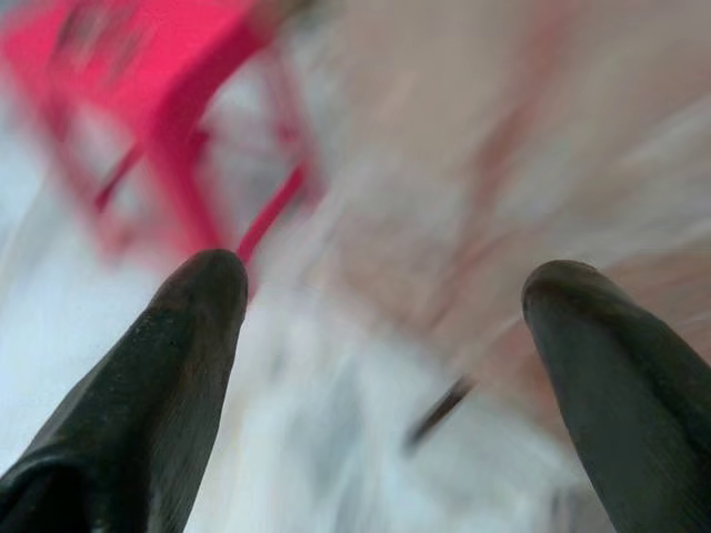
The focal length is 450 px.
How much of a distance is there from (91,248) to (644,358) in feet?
3.34

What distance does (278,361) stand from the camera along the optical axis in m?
0.80

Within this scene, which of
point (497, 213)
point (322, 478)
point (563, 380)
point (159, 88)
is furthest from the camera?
point (322, 478)

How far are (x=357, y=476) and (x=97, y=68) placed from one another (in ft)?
2.17

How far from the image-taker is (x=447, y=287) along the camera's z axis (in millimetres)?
434

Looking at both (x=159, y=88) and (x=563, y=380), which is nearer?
(x=563, y=380)

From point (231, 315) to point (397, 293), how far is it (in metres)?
0.43

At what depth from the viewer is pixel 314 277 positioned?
2.904 feet

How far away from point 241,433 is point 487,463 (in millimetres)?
405

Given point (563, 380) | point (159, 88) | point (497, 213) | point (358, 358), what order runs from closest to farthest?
point (563, 380) < point (497, 213) < point (159, 88) < point (358, 358)

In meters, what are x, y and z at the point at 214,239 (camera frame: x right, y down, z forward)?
(-0.221, -0.038, 0.692)

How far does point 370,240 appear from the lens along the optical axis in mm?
470

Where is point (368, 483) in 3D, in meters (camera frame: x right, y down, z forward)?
(0.013, 0.344, 0.707)

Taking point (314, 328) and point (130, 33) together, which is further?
point (314, 328)

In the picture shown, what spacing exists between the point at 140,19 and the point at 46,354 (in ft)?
1.96

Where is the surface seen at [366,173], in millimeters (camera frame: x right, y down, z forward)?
(6, -79, 397)

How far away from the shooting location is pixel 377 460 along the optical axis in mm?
725

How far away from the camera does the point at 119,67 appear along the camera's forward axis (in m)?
0.51

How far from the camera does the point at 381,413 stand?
0.76 meters

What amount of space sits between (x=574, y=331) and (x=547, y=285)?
1.4 centimetres

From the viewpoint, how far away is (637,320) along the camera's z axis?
74mm

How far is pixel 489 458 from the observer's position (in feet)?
2.43
